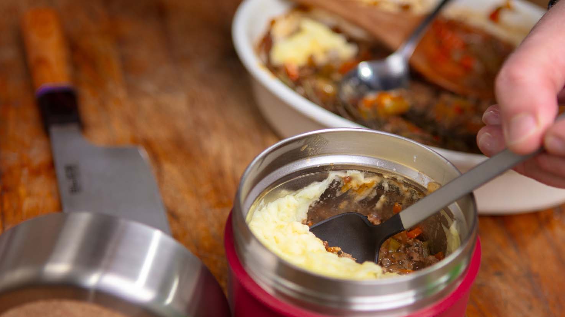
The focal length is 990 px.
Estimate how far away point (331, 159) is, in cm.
44.9
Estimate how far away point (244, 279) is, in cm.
39.3
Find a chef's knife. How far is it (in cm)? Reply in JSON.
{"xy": [70, 147], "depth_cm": 56.9}
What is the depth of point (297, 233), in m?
0.424
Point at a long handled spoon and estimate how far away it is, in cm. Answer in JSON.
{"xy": [485, 172], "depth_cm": 38.9}
